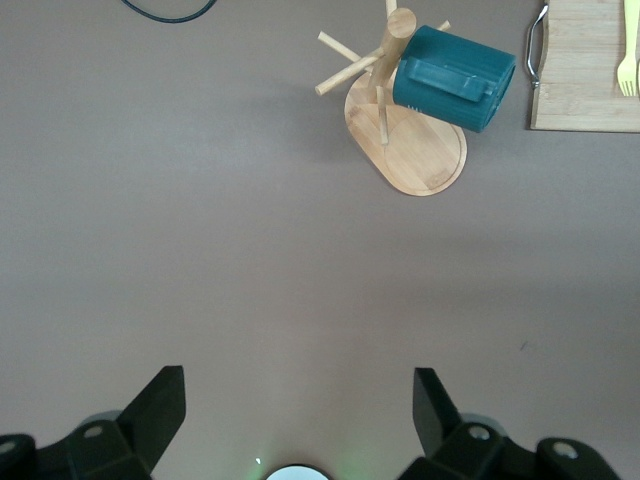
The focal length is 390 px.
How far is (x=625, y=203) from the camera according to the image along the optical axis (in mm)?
618

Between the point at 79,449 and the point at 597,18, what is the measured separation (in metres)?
0.76

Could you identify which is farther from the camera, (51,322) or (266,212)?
(51,322)

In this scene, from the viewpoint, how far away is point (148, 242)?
66.2cm

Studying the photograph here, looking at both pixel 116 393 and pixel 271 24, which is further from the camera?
pixel 116 393

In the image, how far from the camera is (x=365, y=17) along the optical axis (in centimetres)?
59.2

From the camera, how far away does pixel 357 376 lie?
0.69 meters

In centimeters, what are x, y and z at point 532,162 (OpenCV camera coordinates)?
(33.4, -13.1, 61.5)

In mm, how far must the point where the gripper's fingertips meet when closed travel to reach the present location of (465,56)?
334

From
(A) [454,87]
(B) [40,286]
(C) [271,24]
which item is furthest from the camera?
(B) [40,286]

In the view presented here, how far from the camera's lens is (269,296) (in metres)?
0.67

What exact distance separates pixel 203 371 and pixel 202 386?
0.097 feet

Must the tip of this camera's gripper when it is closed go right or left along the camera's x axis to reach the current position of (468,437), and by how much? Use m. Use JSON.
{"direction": "right", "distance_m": 0.049}

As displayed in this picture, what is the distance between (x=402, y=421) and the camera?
696 mm

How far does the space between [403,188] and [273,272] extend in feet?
0.84

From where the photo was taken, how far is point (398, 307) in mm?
662

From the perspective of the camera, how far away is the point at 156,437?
0.416 ft

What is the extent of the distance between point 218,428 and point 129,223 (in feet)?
1.33

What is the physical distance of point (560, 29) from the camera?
1.861 feet

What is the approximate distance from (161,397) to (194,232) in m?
0.56

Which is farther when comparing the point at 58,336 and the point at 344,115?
the point at 58,336

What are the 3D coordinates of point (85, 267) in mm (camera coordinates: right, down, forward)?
(-417, 41, 674)

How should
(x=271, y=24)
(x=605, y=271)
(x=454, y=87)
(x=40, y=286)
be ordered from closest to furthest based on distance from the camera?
(x=454, y=87), (x=271, y=24), (x=605, y=271), (x=40, y=286)

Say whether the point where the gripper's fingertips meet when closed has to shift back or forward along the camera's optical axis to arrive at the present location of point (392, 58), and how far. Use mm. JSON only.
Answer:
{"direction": "forward", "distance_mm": 215}

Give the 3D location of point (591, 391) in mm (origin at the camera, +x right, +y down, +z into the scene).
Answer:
(469, 257, 672)

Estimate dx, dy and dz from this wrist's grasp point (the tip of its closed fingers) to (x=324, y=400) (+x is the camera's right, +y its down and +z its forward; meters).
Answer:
(0.013, 0.219, 0.532)

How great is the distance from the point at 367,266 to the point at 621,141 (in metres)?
0.44
